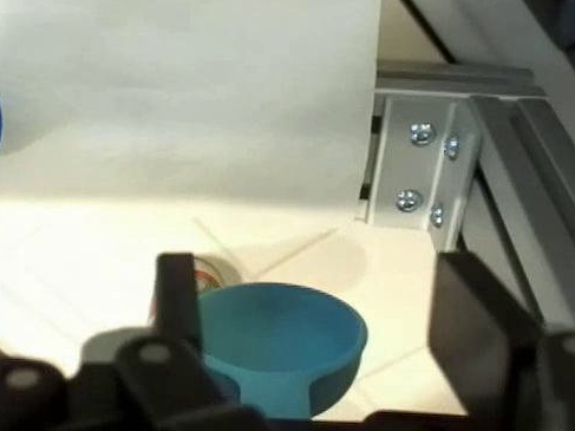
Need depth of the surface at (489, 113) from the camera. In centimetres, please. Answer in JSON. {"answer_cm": 42.6}
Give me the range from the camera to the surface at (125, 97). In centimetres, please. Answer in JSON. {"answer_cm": 43.2}
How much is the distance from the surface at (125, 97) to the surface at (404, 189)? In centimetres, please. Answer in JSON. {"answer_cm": 15.3}
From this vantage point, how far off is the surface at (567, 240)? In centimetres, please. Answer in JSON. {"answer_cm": 34.0}
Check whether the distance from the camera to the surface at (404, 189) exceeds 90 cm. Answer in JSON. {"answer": false}
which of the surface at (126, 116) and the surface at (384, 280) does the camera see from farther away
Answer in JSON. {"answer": "surface at (384, 280)"}
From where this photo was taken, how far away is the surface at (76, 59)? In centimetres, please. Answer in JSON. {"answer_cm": 42.7}
